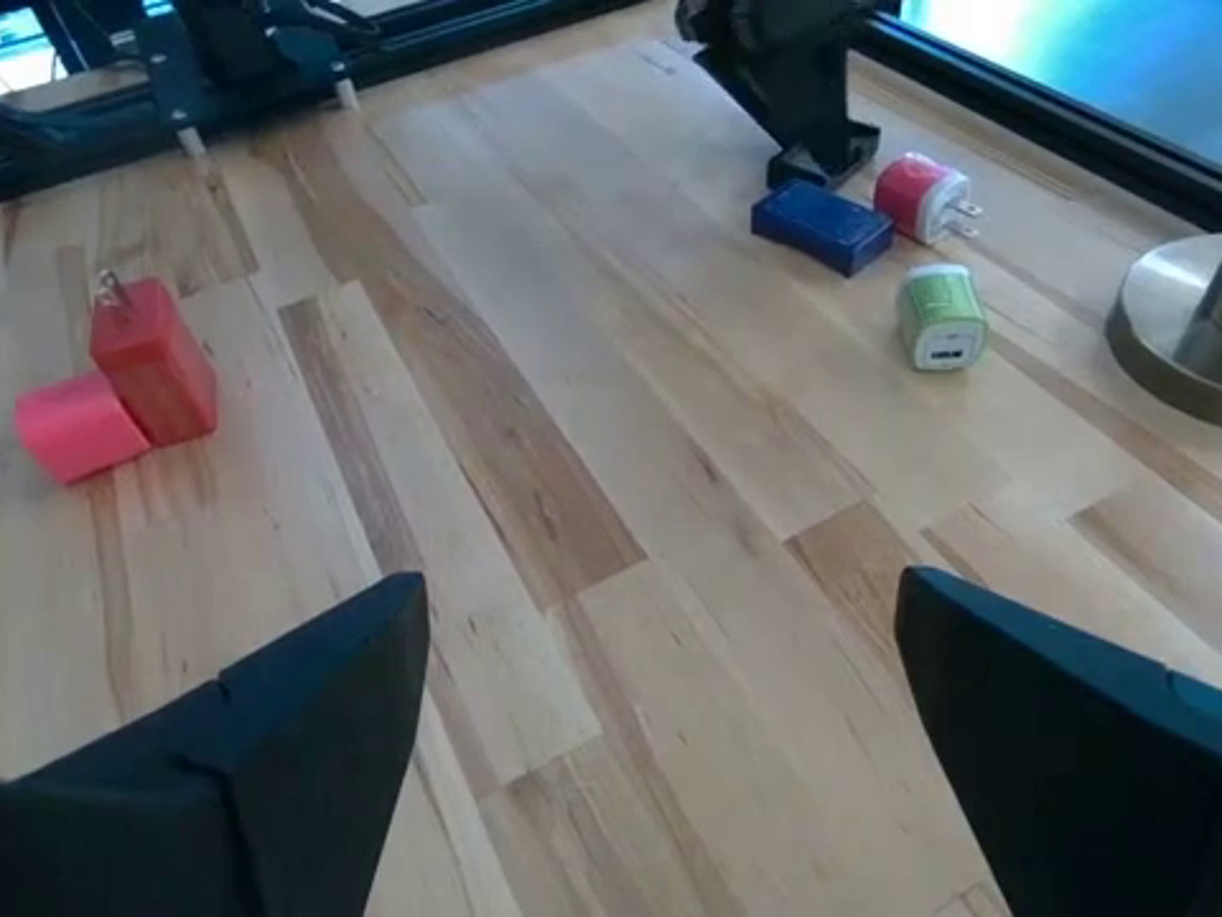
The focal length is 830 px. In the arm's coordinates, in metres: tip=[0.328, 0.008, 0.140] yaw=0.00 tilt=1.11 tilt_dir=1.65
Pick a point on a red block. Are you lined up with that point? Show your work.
Red block: pixel (72, 424)
Where the gripper would land if it went straight down: (731, 910)
Error right in the image ≈ -0.247 m
Error up in the image ≈ 0.174 m
Image right, in the arm's axes = (cos(yaw), sin(yaw)) = (cos(0.00), sin(0.00)) = (1.000, 0.000)
Image up, in the arm's axes = (-sin(yaw), cos(yaw)) = (0.000, 1.000)
Move = error right × image right + error up × image up = -0.247 × (1.000, 0.000) + 0.174 × (0.000, 1.000) = (-0.247, 0.174) m
Target = tip + move = (0.328, 0.008) + (-0.247, 0.174) = (0.081, 0.182) m
Length of the move = √((-0.247)² + 0.174²) = 0.302 m
Lined up (within 0.02 m)? 0.302 ≥ 0.02, so no
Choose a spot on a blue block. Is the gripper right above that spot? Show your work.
Blue block: pixel (803, 217)
Where the gripper would land if it went straight down: (731, 910)
Error right in the image ≈ 0.064 m
Error up in the image ≈ 0.297 m
Image right, in the arm's axes = (cos(yaw), sin(yaw)) = (cos(0.00), sin(0.00)) = (1.000, 0.000)
Image up, in the arm's axes = (-sin(yaw), cos(yaw)) = (0.000, 1.000)
Move = error right × image right + error up × image up = 0.064 × (1.000, 0.000) + 0.297 × (0.000, 1.000) = (0.064, 0.297) m
Target = tip + move = (0.328, 0.008) + (0.064, 0.297) = (0.392, 0.305) m
Length of the move = √(0.064² + 0.297²) = 0.304 m
Lined up (within 0.02 m)? 0.304 ≥ 0.02, so no
